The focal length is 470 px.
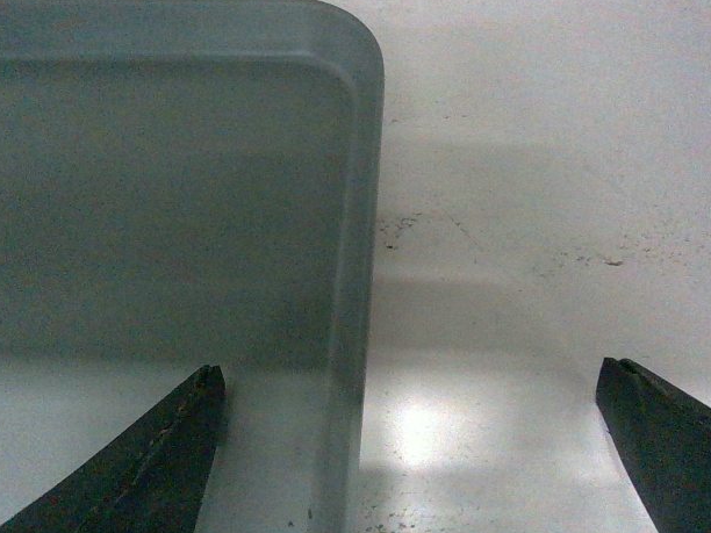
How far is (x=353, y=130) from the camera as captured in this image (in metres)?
0.14

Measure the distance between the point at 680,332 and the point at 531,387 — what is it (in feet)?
0.13

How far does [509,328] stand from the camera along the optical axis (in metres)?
0.11

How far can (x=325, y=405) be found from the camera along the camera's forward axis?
10.1 cm

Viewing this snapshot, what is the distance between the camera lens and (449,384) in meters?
0.11

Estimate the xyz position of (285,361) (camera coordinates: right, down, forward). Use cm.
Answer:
(-1.6, 2.2, 10.6)

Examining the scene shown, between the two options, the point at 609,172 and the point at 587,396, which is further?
the point at 609,172

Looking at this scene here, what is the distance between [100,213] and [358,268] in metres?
0.07

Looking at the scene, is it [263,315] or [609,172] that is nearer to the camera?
[263,315]

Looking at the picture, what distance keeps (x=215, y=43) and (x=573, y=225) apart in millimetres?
125

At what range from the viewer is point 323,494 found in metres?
0.10

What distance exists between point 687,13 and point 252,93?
15.8cm

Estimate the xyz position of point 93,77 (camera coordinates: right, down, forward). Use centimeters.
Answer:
(-8.6, -6.2, 15.4)

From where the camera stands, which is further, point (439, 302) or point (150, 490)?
point (439, 302)

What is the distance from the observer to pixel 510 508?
0.308 ft

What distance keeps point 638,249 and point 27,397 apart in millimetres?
154

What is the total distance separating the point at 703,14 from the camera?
165mm

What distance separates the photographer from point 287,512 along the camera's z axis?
0.305 feet

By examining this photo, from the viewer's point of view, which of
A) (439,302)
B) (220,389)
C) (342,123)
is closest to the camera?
(220,389)

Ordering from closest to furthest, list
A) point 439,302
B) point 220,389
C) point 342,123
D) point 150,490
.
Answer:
1. point 150,490
2. point 220,389
3. point 439,302
4. point 342,123

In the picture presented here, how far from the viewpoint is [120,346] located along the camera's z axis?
0.363ft

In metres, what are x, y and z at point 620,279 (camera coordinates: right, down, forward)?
(0.068, 0.003, 0.117)

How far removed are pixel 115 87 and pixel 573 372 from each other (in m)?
0.16
